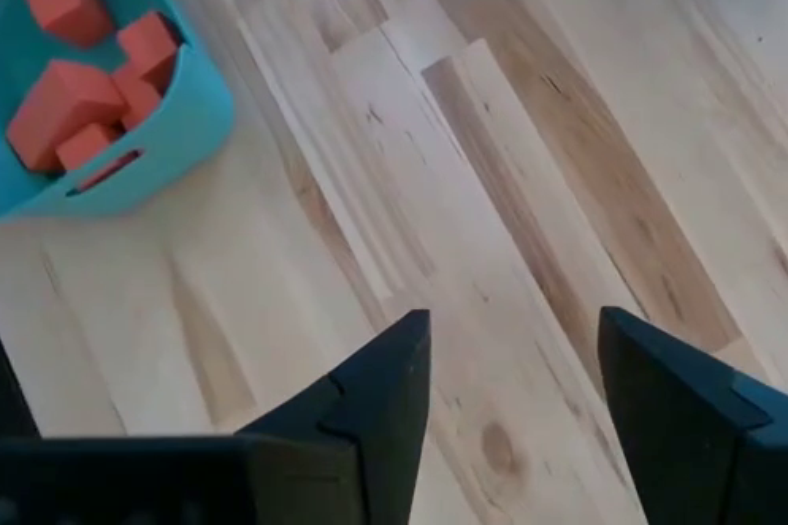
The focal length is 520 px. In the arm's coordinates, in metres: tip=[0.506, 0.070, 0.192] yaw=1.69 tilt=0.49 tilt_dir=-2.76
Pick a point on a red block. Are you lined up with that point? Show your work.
Red block: at (75, 99)
Spot straight below the gripper: (534, 310)
Error right in the picture ≈ -0.254 m
Error up in the picture ≈ 0.116 m
Picture right, in the arm's axes = (cos(yaw), sin(yaw)) = (cos(1.69), sin(1.69)) = (-0.119, 0.993)
Picture up, in the arm's axes = (-sin(yaw), cos(yaw)) = (-0.993, -0.119)
Move = error right * picture right + error up * picture up = -0.254 * (-0.119, 0.993) + 0.116 * (-0.993, -0.119) = (-0.085, -0.266) m
New position = tip + move = (0.506, 0.070) + (-0.085, -0.266) = (0.421, -0.196) m
Length of the move = sqrt((-0.085)^2 + (-0.266)^2) = 0.279 m
Lined up (within 0.02 m)? 0.279 >= 0.02, so no
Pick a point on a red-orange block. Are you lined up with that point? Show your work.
Red-orange block: at (149, 40)
Spot straight below the gripper: (534, 310)
Error right in the picture ≈ -0.223 m
Error up in the picture ≈ 0.157 m
Picture right, in the arm's axes = (cos(yaw), sin(yaw)) = (cos(1.69), sin(1.69)) = (-0.119, 0.993)
Picture up, in the arm's axes = (-sin(yaw), cos(yaw)) = (-0.993, -0.119)
Move = error right * picture right + error up * picture up = -0.223 * (-0.119, 0.993) + 0.157 * (-0.993, -0.119) = (-0.129, -0.240) m
New position = tip + move = (0.506, 0.070) + (-0.129, -0.240) = (0.377, -0.170) m
Length of the move = sqrt((-0.129)^2 + (-0.240)^2) = 0.272 m
Lined up (within 0.02 m)? 0.272 >= 0.02, so no
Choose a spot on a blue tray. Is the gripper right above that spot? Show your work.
Blue tray: at (5, 49)
Spot straight below the gripper: (534, 310)
Error right in the picture ≈ -0.343 m
Error up in the picture ≈ 0.167 m
Picture right, in the arm's axes = (cos(yaw), sin(yaw)) = (cos(1.69), sin(1.69)) = (-0.119, 0.993)
Picture up, in the arm's axes = (-sin(yaw), cos(yaw)) = (-0.993, -0.119)
Move = error right * picture right + error up * picture up = -0.343 * (-0.119, 0.993) + 0.167 * (-0.993, -0.119) = (-0.125, -0.360) m
New position = tip + move = (0.506, 0.070) + (-0.125, -0.360) = (0.381, -0.290) m
Length of the move = sqrt((-0.125)^2 + (-0.360)^2) = 0.381 m
Lined up (within 0.02 m)? 0.381 >= 0.02, so no
